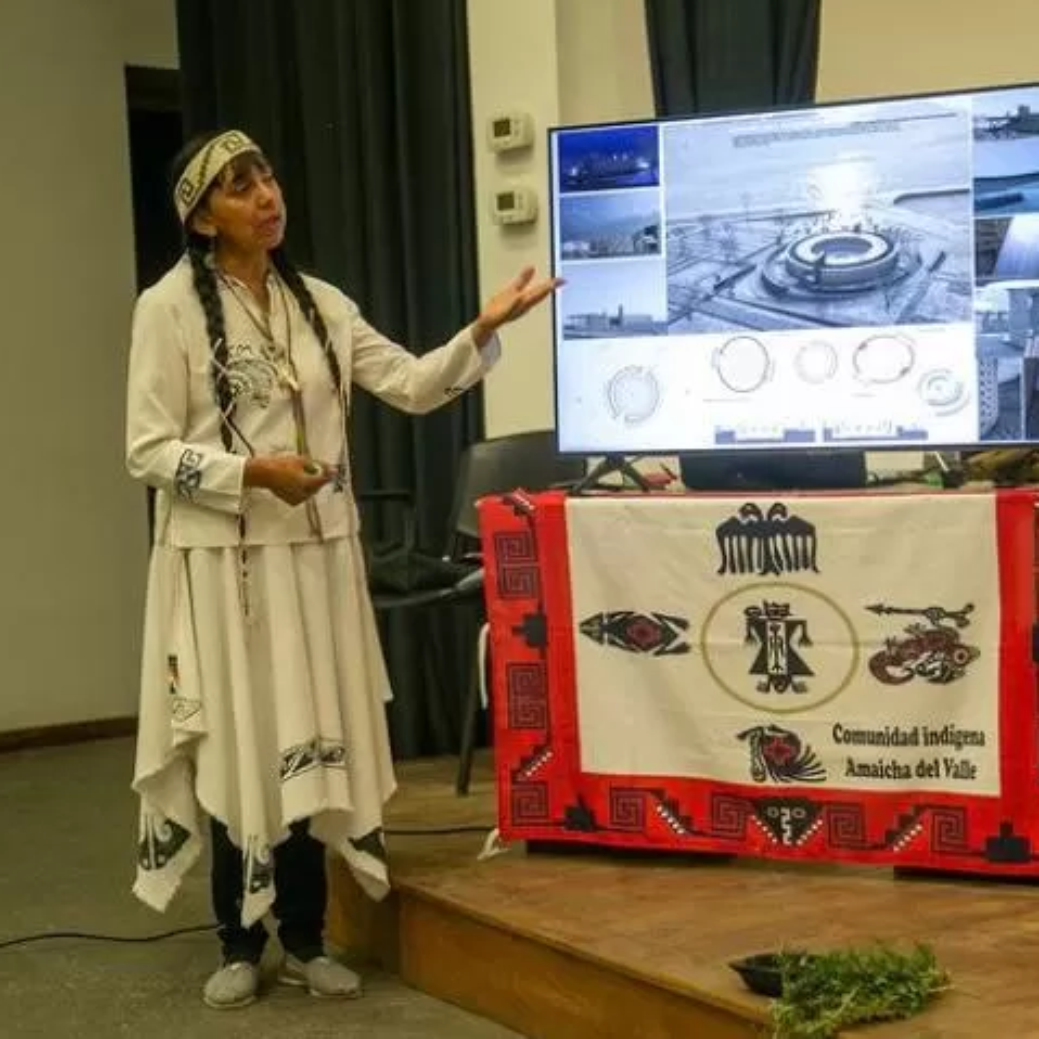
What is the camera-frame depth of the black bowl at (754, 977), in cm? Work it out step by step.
Edges: (729, 965), (783, 965)
True span across the view ≈ 6.7 cm
Span in pixels = 783 - 729 = 54 px
Focal length ≈ 1900 px
Depth = focal length · true span / span in pixels = 1900 · 6.7 / 54 = 235.7 cm
